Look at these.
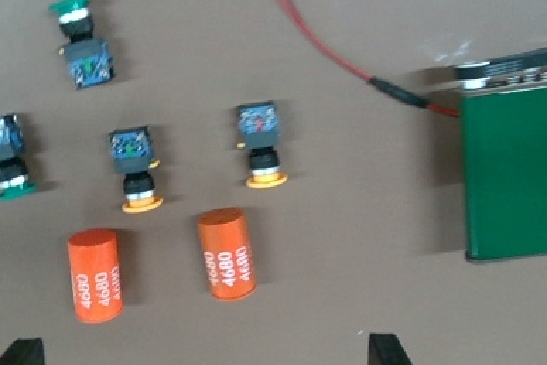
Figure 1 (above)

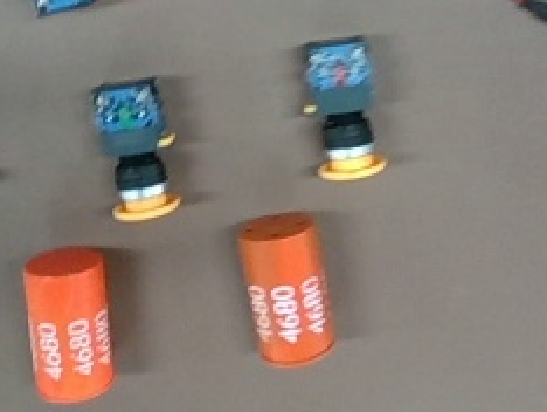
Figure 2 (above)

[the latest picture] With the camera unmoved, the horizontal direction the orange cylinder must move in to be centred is right.
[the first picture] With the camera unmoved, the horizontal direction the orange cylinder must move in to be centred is right.
